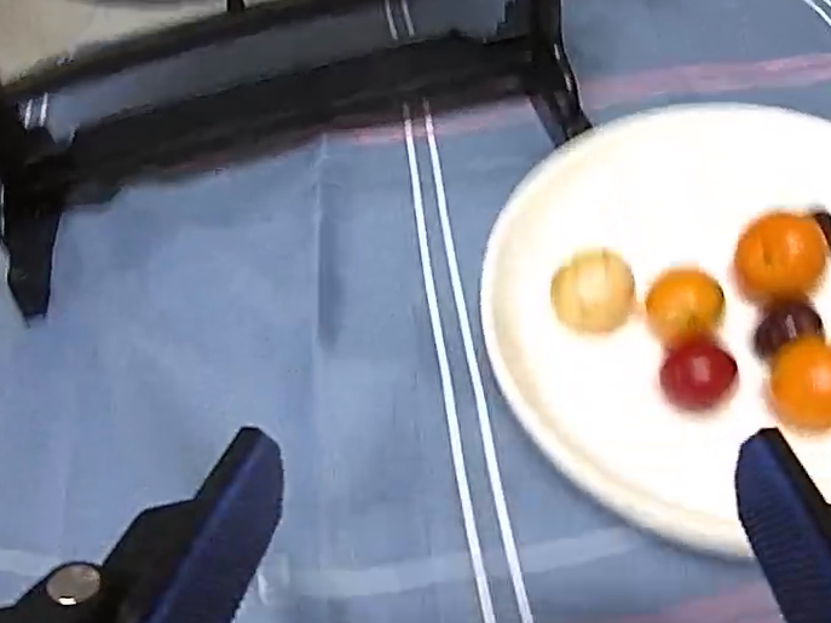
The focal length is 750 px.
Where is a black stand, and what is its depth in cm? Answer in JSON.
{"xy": [38, 174], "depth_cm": 40.1}
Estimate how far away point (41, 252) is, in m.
0.395
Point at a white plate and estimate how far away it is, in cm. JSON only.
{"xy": [663, 190], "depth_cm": 38.8}
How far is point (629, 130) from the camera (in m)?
0.397
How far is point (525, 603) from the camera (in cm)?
25.4
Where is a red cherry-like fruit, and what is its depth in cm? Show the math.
Position in the image: (697, 376)
Edges: (670, 401), (724, 347)
Span in pixels = sqrt((724 - 670)**2 + (401 - 347)**2) = 76 px
Real span ~ 3.1 cm
Depth = focal length * real span / span in pixels = 750 * 3.1 / 76 = 30.6 cm
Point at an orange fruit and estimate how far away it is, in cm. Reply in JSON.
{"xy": [784, 251], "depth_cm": 31.7}
